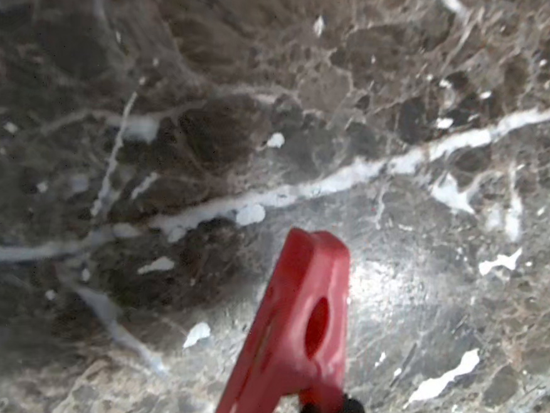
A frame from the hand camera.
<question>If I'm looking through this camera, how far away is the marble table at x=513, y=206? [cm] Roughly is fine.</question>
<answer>14cm</answer>
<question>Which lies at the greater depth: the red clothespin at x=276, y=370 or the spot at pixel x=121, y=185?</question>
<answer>the spot at pixel x=121, y=185</answer>
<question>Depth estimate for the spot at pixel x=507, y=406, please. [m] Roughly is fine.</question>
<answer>0.17m</answer>
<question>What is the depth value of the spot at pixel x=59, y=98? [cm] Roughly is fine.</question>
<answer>10cm</answer>
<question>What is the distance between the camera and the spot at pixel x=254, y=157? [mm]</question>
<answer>117mm</answer>
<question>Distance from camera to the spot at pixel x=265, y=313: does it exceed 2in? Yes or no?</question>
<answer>yes</answer>
